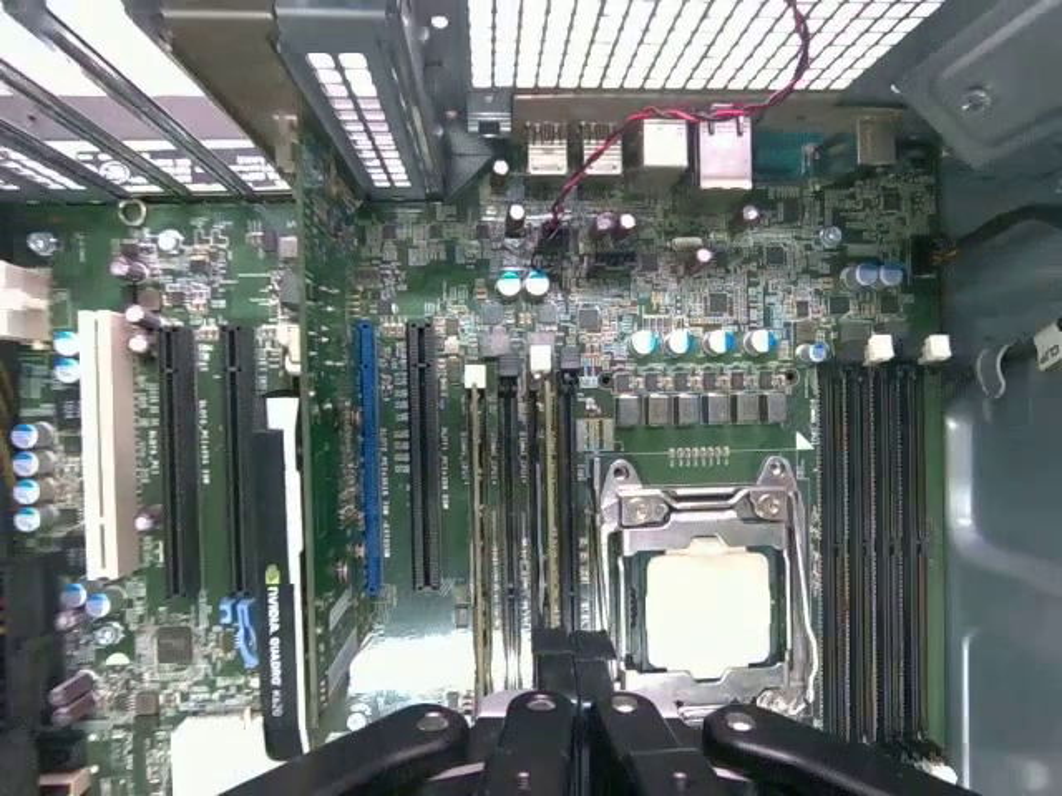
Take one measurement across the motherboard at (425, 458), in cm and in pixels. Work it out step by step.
True span: about 31.0 cm
Edges: (37, 468), (938, 446)
Apparent span = sqrt((938 - 37)^2 + (468 - 446)^2) = 901 px
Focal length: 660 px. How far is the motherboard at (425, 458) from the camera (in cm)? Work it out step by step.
Depth = focal length * true span / apparent span = 660 * 31.0 / 901 = 22.7 cm
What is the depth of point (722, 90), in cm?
19.2
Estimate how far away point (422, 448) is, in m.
0.223
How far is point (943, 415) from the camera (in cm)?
23.7
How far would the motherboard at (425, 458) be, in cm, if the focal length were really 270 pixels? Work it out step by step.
Depth = focal length * true span / apparent span = 270 * 31.0 / 901 = 9.3 cm
